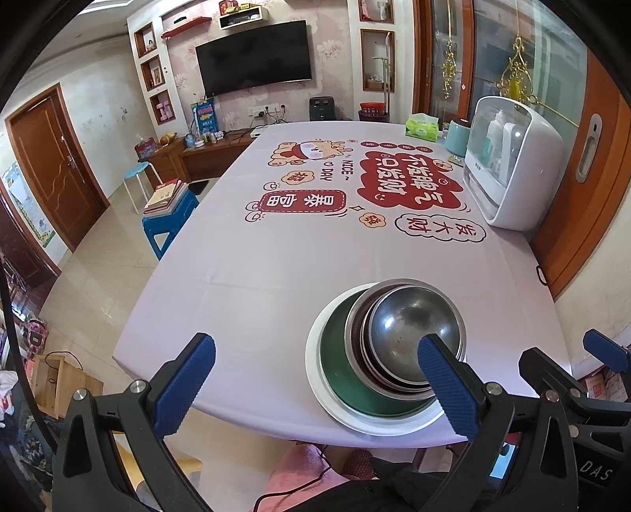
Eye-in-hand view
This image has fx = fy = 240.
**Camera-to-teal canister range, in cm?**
65.2 centimeters

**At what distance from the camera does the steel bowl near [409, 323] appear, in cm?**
24.2 centimeters

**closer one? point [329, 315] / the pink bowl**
Not found

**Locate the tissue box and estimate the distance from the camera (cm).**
[422, 130], 77.4 centimeters

